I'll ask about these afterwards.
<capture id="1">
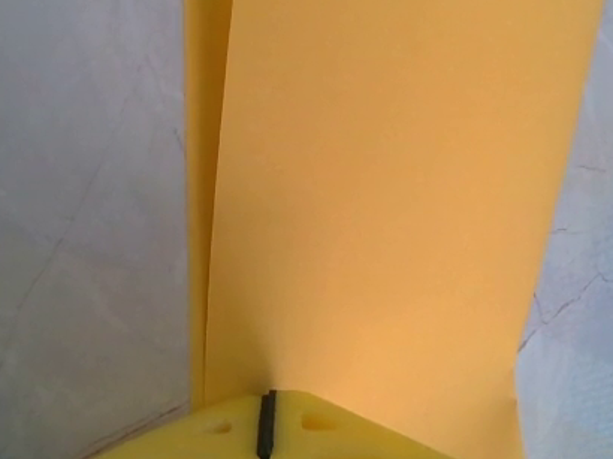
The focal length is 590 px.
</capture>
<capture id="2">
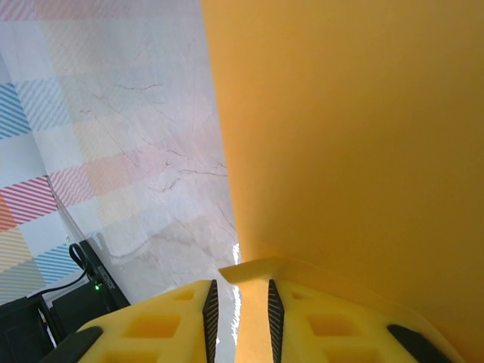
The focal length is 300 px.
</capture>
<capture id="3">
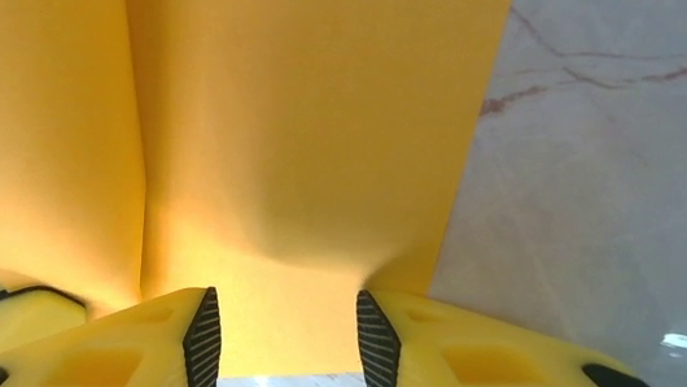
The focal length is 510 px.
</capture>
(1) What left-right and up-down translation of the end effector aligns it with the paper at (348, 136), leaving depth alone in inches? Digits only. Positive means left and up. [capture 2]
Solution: (-0.8, 2.2)
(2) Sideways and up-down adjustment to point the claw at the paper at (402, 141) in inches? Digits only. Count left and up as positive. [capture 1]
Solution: (-0.9, 1.6)
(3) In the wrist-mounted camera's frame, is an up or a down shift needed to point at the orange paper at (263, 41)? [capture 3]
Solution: up
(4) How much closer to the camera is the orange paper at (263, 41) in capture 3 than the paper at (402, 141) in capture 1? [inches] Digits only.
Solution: 0.8
